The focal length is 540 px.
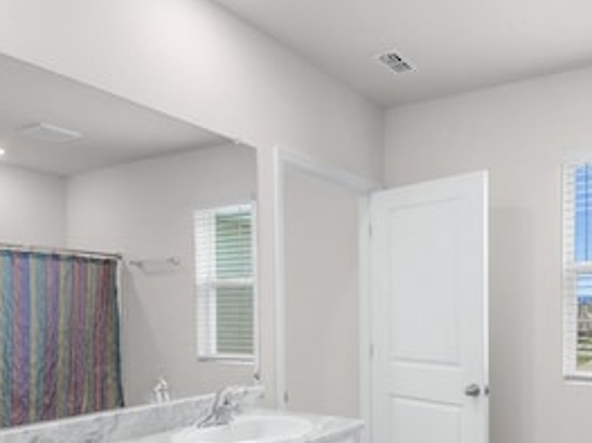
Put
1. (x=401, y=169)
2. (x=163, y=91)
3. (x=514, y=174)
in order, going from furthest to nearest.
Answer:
(x=401, y=169)
(x=514, y=174)
(x=163, y=91)

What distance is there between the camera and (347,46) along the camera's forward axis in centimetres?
275

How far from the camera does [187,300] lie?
2.26 m

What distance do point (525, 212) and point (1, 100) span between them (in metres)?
2.20

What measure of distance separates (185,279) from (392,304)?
3.97 feet

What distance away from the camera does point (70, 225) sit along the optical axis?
2022mm

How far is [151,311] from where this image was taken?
7.08 ft

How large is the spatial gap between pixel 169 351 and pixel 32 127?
2.77 ft

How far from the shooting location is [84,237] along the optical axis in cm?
205

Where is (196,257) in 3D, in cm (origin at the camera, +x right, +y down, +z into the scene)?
(-35, 17, 232)

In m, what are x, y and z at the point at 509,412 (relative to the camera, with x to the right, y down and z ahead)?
(1.15, 1.03, 2.62)

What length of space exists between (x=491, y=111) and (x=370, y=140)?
730 millimetres

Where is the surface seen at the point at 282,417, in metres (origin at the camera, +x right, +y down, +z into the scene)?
(-0.04, 0.81, 2.19)

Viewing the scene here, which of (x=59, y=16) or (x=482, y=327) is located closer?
(x=59, y=16)

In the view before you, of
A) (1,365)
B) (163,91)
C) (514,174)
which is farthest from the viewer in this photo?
(514,174)

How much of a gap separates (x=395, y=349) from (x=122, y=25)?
1892 mm

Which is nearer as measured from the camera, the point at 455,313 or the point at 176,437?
the point at 176,437

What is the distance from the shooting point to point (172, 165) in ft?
7.49

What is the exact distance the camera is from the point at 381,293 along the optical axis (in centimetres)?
305

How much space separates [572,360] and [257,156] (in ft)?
6.00

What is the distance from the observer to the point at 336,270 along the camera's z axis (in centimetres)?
330

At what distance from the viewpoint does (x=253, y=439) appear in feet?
6.57

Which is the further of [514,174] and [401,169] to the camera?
[401,169]
